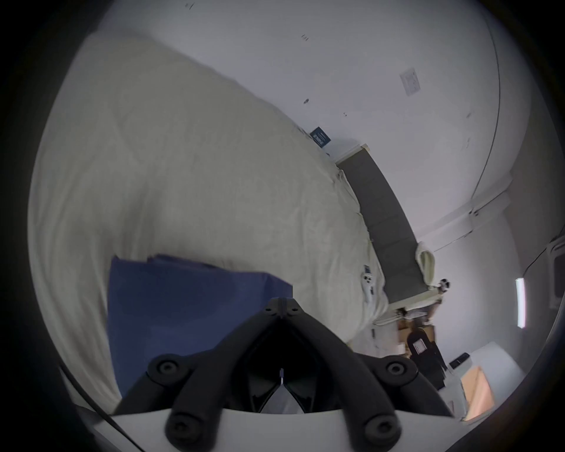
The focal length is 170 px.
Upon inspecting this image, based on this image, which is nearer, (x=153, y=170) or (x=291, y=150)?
(x=153, y=170)

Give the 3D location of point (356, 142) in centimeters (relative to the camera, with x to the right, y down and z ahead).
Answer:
(61.9, -70.6, 120.6)

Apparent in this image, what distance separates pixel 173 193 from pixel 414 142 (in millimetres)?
1910

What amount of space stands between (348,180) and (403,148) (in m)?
0.818

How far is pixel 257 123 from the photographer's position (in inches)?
21.60

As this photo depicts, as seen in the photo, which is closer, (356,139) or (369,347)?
(356,139)

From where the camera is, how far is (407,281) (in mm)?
706

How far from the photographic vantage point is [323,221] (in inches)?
23.00

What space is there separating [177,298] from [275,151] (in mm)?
526

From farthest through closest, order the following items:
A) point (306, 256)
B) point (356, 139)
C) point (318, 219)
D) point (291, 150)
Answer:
point (356, 139) → point (291, 150) → point (318, 219) → point (306, 256)

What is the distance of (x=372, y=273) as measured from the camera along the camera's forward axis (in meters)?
0.783

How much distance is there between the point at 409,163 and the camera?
141.5 cm

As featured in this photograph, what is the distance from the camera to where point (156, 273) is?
137 millimetres

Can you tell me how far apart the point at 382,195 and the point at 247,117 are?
91.6cm

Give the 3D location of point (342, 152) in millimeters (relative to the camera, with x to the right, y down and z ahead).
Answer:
(508, -640, 1288)

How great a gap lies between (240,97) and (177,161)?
553 millimetres

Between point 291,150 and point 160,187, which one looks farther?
point 291,150

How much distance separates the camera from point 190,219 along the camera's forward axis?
0.225 metres

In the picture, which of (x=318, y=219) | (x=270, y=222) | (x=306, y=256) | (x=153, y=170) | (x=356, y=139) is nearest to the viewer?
(x=153, y=170)

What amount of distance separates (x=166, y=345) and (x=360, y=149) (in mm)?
1498

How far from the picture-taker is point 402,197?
2.015 metres

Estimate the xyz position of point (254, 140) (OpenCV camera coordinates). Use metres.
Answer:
(-0.087, -0.266, 0.469)

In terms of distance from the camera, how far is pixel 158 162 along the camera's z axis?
0.685 ft
